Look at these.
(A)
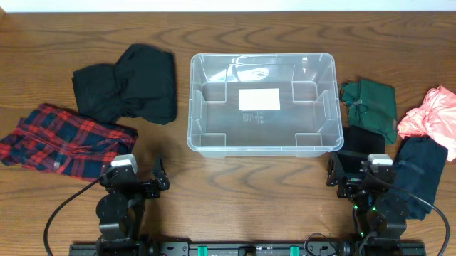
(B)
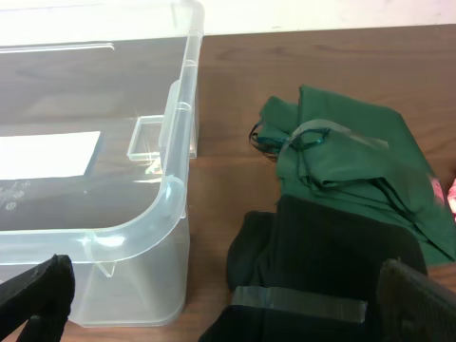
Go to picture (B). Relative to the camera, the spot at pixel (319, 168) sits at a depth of 0.234 meters.
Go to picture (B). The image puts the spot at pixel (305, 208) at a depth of 0.225 meters.
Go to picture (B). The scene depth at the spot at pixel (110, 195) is 0.303 meters.
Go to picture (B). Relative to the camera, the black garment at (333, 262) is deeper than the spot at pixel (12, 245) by 0.081 meters.
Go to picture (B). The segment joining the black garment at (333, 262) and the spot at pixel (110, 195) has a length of 0.215 meters.
